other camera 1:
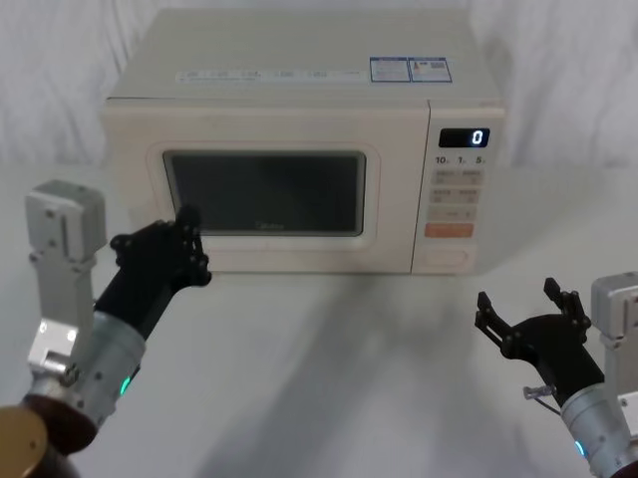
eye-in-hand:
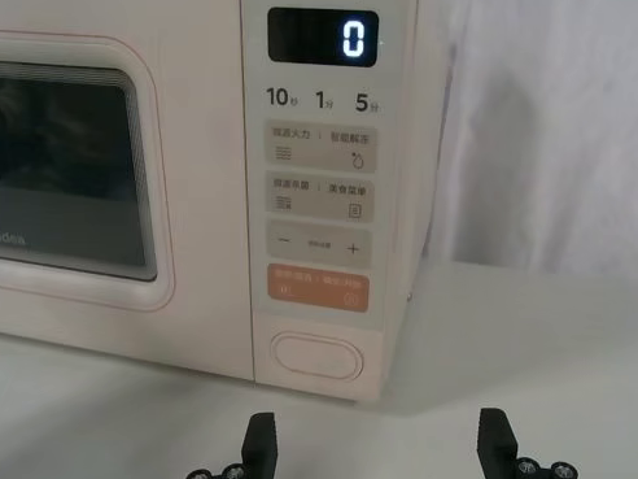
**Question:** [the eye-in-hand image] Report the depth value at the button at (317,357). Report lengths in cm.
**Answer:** about 30.6 cm

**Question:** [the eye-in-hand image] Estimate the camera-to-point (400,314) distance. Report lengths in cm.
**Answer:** about 36.1 cm

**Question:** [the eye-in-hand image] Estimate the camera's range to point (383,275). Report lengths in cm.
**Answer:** about 27.5 cm

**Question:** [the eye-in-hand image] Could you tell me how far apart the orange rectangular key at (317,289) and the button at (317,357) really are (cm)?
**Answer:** about 4.6 cm

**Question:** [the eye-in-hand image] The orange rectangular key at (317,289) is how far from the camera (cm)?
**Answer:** about 28.8 cm

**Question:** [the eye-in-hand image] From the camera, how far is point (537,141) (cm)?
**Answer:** about 55.0 cm

